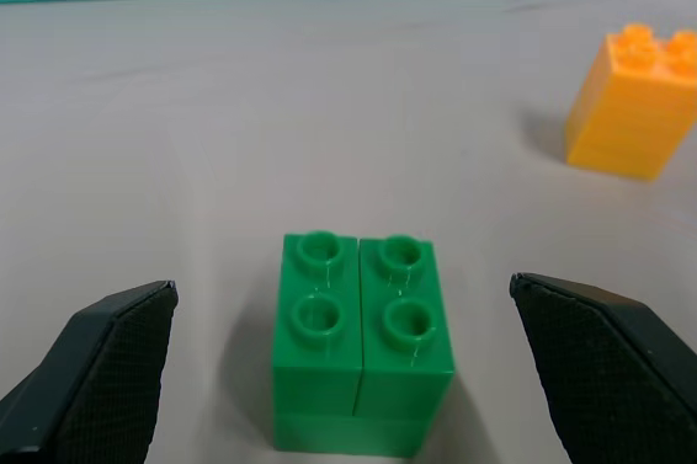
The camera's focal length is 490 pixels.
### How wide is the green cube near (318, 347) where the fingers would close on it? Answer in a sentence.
It's about 0.016 m across.

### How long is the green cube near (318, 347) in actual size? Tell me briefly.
Roughly 0.037 m at its longest.

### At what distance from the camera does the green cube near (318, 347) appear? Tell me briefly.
Estimated at 0.089 m.

